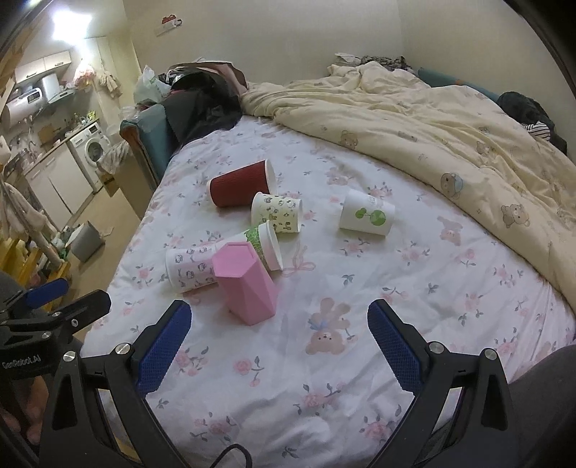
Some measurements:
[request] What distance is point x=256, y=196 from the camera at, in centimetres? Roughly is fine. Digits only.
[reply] 35
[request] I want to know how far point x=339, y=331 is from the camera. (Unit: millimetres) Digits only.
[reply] 239
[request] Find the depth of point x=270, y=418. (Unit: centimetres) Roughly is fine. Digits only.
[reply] 17
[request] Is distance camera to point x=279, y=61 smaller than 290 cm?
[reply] Yes
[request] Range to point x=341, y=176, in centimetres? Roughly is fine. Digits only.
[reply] 47
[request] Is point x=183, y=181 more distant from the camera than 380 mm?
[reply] Yes
